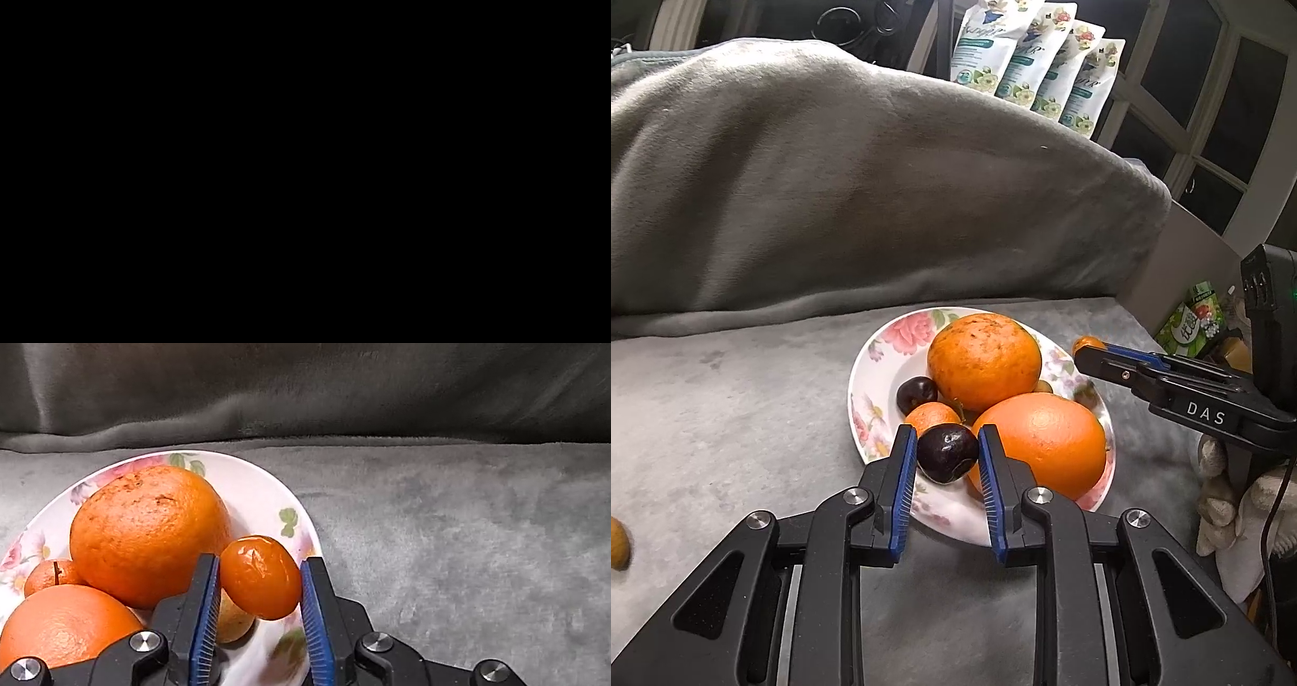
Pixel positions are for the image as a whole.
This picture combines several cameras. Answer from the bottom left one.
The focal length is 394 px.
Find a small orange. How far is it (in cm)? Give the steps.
Position in the image: (259, 575)
Edge pixels: (229, 544), (294, 609)
Size in the image = sqrt((294 - 229)^2 + (609 - 544)^2) = 92 px
True size: about 2.8 cm
Distance = focal length * true size / size in the image = 394 * 2.8 / 92 = 12.0 cm
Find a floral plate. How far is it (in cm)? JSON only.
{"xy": [253, 473], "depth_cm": 19.8}
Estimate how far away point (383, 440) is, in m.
0.240
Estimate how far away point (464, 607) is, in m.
0.150
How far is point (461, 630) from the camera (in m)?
0.143
